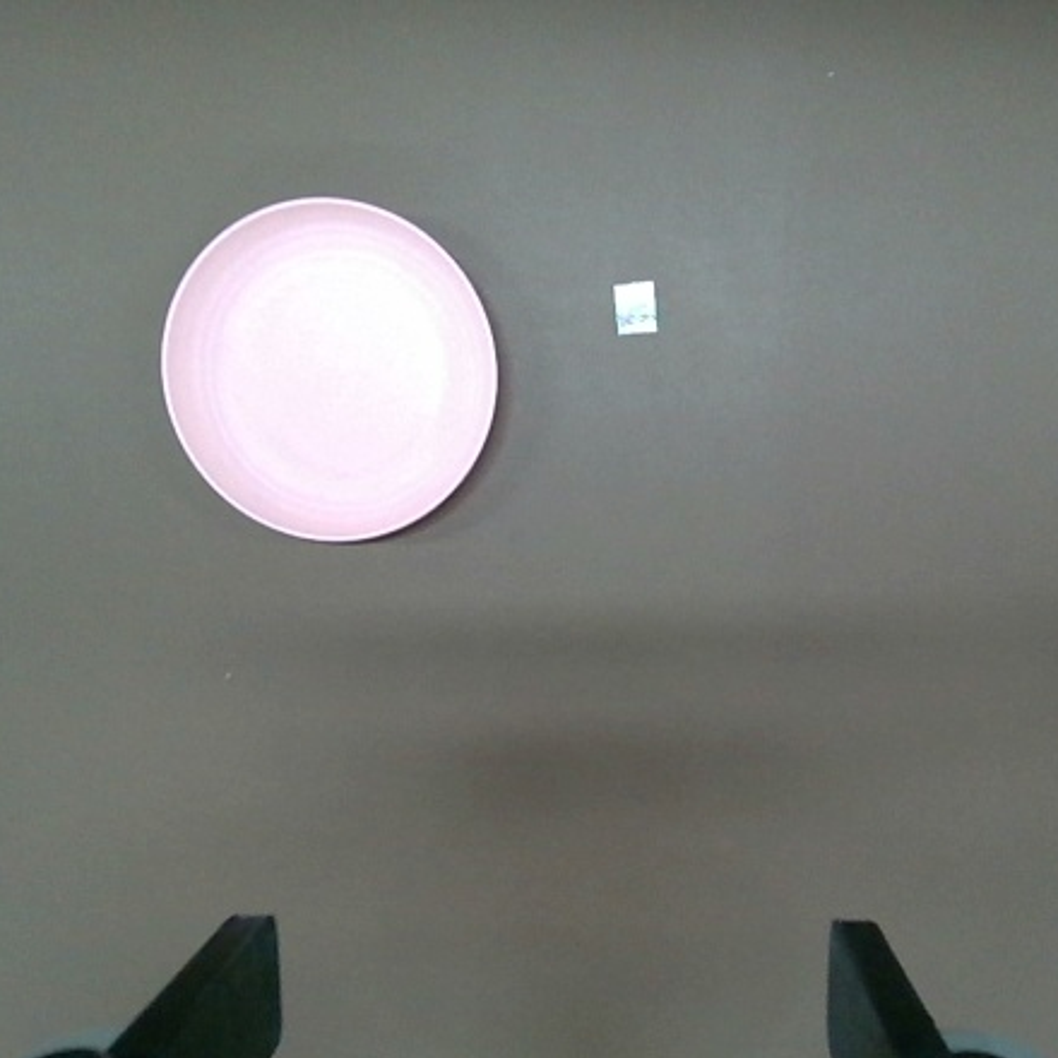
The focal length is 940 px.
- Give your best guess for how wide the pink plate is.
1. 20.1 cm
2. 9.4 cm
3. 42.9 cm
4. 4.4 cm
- 1.
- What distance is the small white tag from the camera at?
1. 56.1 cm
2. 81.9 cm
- 1.
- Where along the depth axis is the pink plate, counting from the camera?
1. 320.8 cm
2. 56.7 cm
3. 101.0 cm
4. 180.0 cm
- 2.
